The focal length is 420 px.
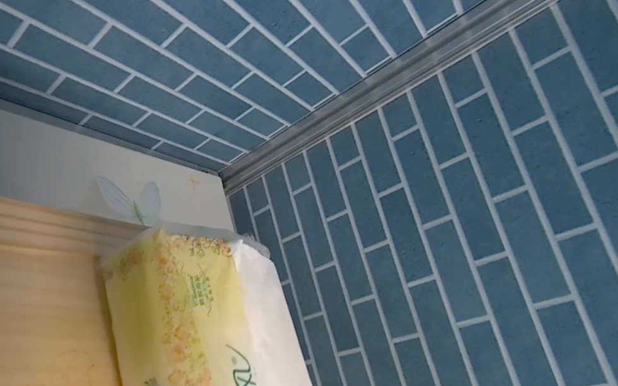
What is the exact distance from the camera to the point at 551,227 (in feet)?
1.873

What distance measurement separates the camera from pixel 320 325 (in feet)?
2.192

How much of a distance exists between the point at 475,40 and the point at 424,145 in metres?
0.127

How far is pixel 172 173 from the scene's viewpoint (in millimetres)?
602

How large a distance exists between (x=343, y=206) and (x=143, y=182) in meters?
0.306

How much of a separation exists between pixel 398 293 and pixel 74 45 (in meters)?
0.501

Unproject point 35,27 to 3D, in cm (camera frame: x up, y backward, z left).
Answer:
(14.3, -36.4, 24.9)

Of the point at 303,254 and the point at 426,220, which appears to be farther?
the point at 303,254

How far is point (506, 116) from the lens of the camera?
612 mm

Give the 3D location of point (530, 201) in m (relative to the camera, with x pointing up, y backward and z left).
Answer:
(-0.017, -0.585, -0.249)

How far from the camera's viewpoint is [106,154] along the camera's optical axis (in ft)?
1.617

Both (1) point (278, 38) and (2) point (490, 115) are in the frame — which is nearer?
(1) point (278, 38)

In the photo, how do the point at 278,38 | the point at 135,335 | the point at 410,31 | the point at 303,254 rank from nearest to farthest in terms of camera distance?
the point at 135,335
the point at 278,38
the point at 410,31
the point at 303,254

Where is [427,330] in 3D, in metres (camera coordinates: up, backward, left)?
(-0.177, -0.606, -0.152)

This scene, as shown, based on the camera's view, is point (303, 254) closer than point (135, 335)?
No

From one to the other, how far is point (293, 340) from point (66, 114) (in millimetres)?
420

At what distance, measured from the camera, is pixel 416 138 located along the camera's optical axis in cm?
65.6

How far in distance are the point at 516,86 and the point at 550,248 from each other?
187 millimetres

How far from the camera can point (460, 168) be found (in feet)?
2.049

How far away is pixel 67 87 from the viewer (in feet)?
1.450

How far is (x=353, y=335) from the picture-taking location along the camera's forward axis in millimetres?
645

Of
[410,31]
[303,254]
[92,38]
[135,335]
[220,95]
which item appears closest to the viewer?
[135,335]

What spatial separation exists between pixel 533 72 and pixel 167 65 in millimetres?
433
